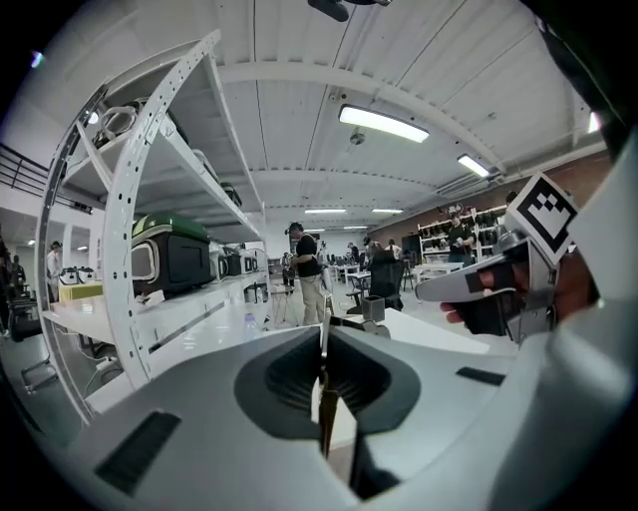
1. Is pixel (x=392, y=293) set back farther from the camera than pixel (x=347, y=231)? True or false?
false
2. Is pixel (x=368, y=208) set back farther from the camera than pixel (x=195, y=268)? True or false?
true
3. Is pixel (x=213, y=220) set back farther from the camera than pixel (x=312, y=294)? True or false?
false
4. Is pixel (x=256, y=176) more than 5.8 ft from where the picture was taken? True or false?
true
